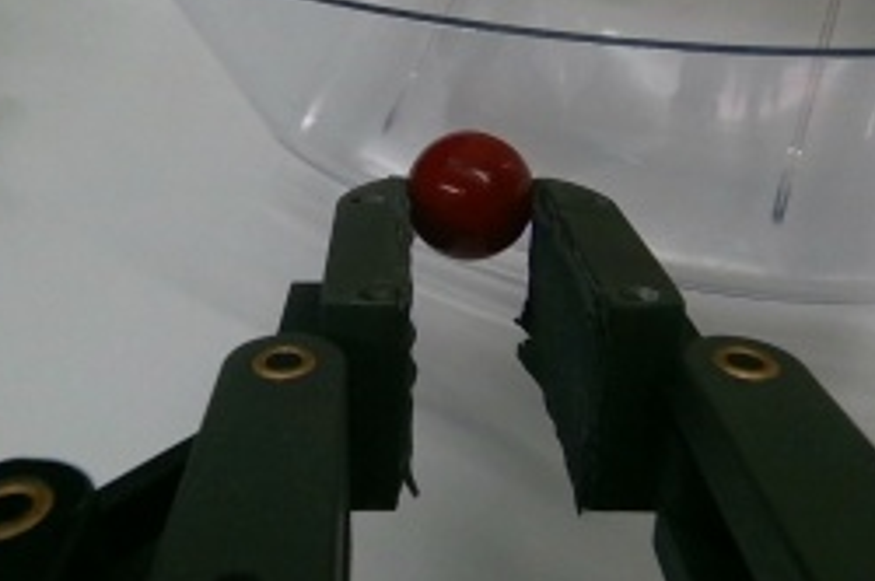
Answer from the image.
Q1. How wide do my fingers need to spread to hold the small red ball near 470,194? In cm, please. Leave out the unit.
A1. 1.5

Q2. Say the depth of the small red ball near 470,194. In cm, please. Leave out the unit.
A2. 9.3

